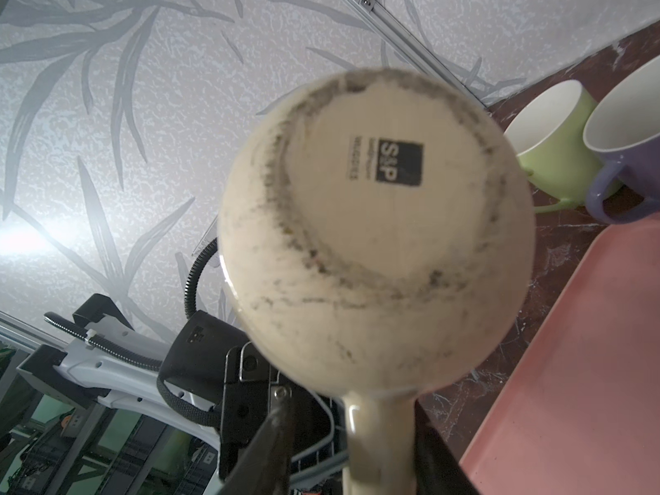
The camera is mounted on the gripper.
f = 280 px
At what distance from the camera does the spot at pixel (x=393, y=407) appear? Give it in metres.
About 0.068 m.
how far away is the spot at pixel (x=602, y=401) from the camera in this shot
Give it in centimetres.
About 19.6 cm.
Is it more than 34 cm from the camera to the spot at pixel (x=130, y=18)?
Yes.
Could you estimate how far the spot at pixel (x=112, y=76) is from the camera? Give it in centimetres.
About 63.1 cm.
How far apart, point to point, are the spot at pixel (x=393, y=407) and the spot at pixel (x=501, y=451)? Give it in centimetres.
About 25.6 cm.
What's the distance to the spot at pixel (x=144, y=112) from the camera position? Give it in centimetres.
About 64.9 cm.
